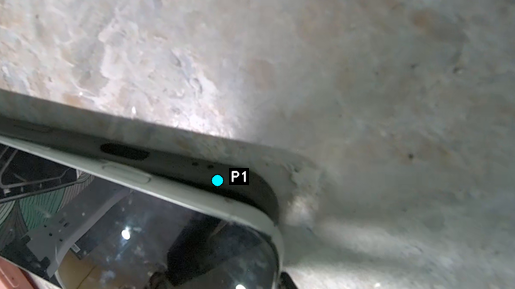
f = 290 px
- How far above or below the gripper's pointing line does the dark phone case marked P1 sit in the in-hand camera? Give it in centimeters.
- 3.4 cm up.
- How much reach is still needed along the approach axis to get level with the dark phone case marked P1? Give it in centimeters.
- 0.9 cm.
